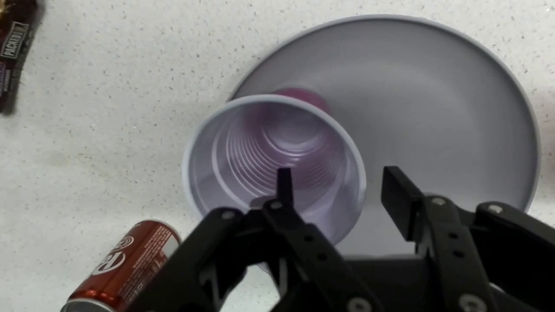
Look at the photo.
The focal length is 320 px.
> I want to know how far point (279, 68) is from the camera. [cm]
24.9
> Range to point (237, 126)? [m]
0.211
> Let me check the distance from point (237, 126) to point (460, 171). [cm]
19.0
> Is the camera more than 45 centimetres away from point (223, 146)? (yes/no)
No
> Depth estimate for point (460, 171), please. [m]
0.265
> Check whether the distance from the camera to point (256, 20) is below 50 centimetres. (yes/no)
Yes
